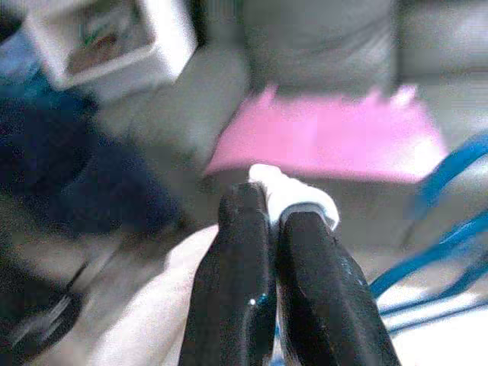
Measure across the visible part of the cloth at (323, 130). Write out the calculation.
Actual span ~ 55.5 cm
Edges: (228, 126), (440, 135)
Span in the image = sqrt((440 - 228)**2 + (135 - 126)**2) = 212 px
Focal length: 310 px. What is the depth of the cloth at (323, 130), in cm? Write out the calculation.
Depth = focal length * actual span / span in the image = 310 * 55.5 / 212 = 81.2 cm
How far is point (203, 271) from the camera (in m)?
0.07
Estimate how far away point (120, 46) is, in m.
0.88
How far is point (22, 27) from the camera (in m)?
0.96
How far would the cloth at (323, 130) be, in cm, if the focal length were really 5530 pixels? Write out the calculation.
Depth = focal length * actual span / span in the image = 5530 * 55.5 / 212 = 1447.7 cm
